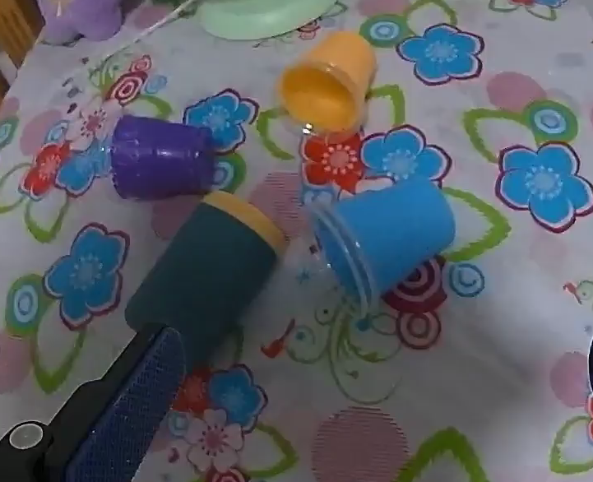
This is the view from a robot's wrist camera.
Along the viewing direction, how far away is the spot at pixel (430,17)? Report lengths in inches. 19.0
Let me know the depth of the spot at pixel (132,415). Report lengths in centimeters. 9.4
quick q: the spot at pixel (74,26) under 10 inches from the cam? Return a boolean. False
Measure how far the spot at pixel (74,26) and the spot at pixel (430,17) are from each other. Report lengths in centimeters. 44.4
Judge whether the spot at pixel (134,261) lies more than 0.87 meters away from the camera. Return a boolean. False
